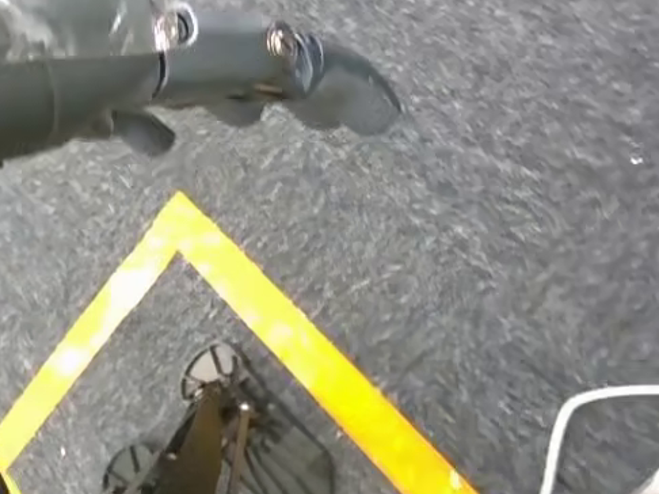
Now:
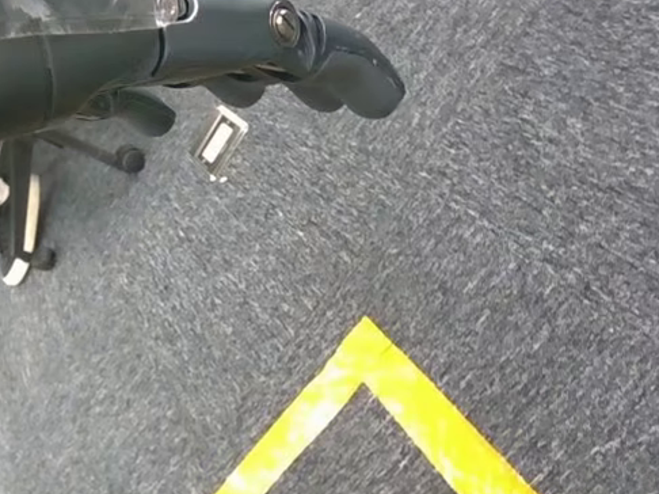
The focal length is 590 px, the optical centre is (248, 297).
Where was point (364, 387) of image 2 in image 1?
[179, 254]
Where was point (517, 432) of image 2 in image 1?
[300, 280]
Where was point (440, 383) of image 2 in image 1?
[241, 245]
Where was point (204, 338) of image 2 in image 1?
[25, 220]
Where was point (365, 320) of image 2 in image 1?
[179, 195]
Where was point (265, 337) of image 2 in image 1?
[86, 215]
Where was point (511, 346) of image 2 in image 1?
[297, 212]
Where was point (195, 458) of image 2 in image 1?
[25, 331]
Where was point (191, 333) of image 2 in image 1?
[12, 215]
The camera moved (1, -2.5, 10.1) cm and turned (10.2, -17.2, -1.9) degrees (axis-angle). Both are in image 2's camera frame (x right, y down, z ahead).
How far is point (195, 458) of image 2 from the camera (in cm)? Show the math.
Match in image 1: (25, 331)
Lens distortion: small
Without the rotation = (25, 331) rotated by (-10.2, 17.2, 1.9) degrees = (207, 429)
Disparity in y = 429 - 458 = -29 px
Pixels from centre = 429 - 297 = 132 px
Depth = (focal length · move down - pixels from centre · move ahead) / disparity = (590 · (-2.5) - 132 · 10.1) / (-29) = (-1475 - 1333.2) / (-29) = -2808.2 / (-29) = 96.8 cm
